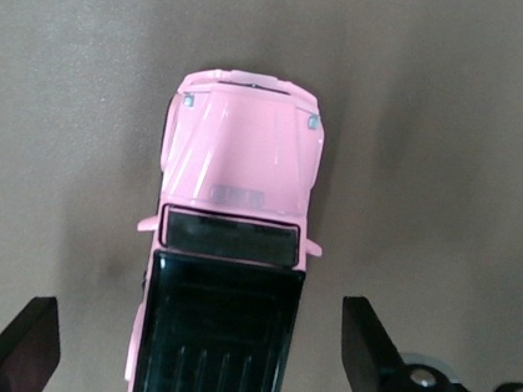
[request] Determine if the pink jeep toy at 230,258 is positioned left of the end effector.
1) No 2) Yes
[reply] 1)
